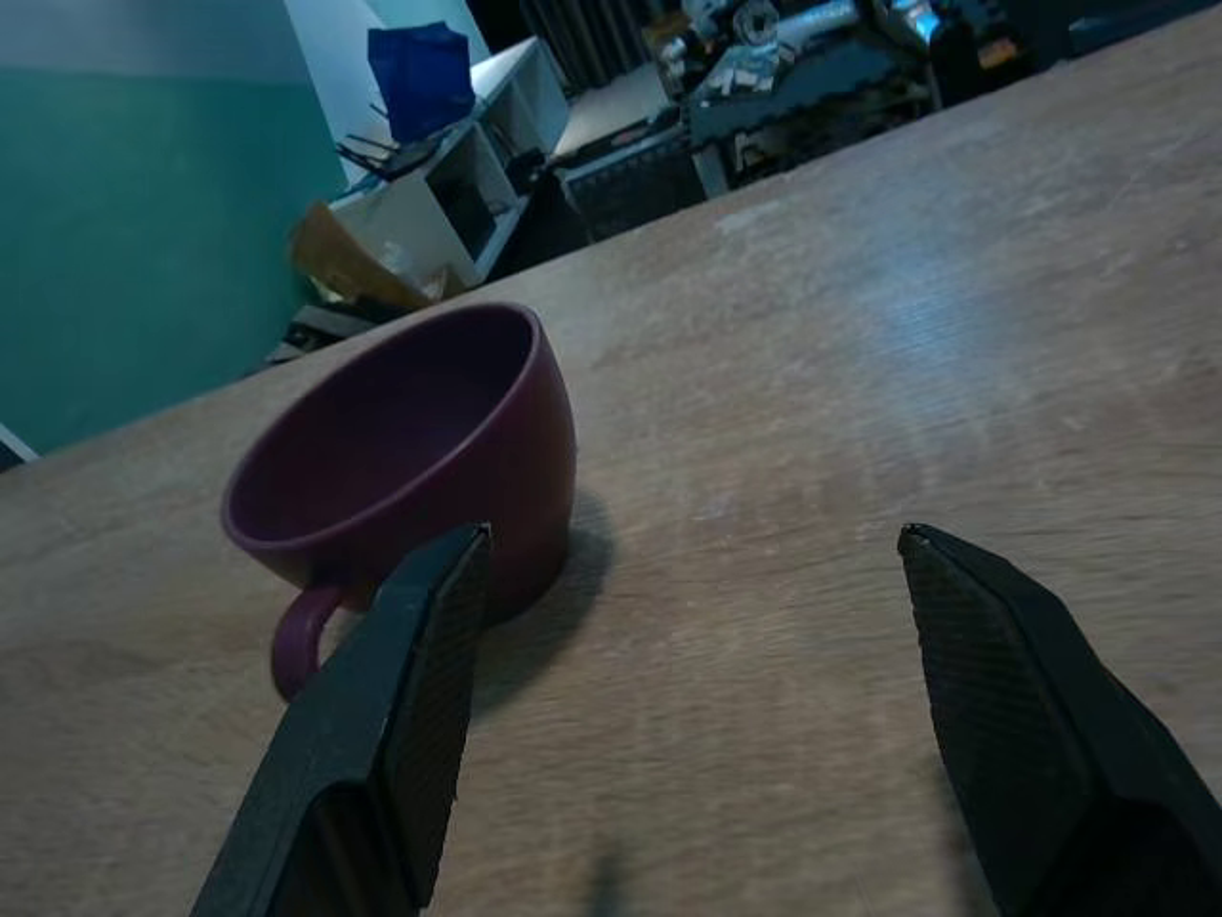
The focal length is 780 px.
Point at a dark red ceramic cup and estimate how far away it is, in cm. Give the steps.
Location: (440, 467)
Edges: (244, 549), (572, 428)
Span in pixels = √((572 − 244)² + (549 − 428)²) = 350 px
Actual span ≈ 8.6 cm
Distance from the camera = focal length × actual span / span in pixels = 780 × 8.6 / 350 = 19.2 cm
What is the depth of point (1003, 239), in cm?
26.0
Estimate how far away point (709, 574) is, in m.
0.195
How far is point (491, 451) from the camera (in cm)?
18.5
